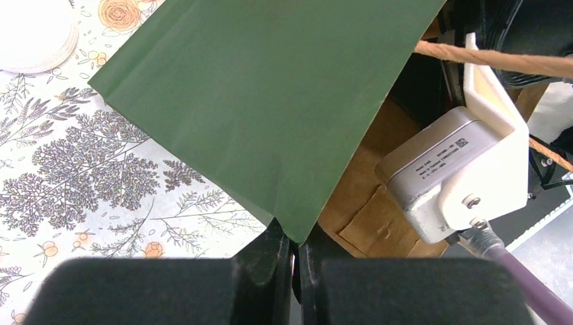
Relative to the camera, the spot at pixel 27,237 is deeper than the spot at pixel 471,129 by 21.8 cm.
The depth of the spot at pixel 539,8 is 12.8 cm.
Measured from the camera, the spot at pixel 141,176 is 34.5 cm away.
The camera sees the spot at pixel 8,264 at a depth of 31.9 cm.
